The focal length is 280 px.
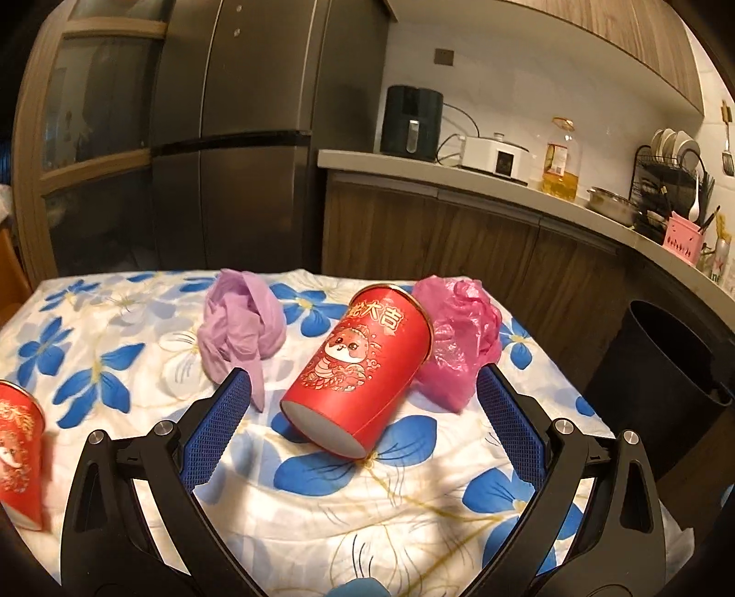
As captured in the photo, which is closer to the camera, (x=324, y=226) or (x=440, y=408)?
(x=440, y=408)

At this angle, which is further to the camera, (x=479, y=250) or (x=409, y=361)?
(x=479, y=250)

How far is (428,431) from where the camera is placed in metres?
0.16

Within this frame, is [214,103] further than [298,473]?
Yes

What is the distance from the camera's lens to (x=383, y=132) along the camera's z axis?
93.8cm

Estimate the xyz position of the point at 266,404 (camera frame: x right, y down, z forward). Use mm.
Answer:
(-65, 74, 166)

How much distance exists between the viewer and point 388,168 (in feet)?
2.24

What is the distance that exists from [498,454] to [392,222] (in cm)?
68.2

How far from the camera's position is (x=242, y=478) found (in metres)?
0.12

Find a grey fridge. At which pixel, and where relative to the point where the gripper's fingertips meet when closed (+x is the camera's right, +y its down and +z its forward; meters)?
[248,138], offset (-0.311, -0.450, 0.495)

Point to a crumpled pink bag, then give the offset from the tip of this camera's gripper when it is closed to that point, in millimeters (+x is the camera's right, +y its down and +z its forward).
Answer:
(460, 340), offset (68, -1, 57)

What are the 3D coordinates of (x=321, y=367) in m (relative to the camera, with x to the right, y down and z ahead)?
(-0.020, 0.035, 0.128)

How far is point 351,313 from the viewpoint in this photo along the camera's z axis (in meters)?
0.16

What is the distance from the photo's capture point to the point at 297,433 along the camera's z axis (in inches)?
5.91

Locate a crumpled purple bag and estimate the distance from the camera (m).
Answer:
(241, 324), 0.189 m

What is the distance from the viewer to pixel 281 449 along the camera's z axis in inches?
5.43

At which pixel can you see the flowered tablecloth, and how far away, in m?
(322, 519), 0.104 m

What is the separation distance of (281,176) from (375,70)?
28.90 inches

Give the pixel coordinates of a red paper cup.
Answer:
(363, 372)

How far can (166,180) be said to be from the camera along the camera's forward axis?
2.518 ft

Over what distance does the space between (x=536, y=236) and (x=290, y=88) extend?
744 millimetres

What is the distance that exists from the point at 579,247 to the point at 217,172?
1.07 metres
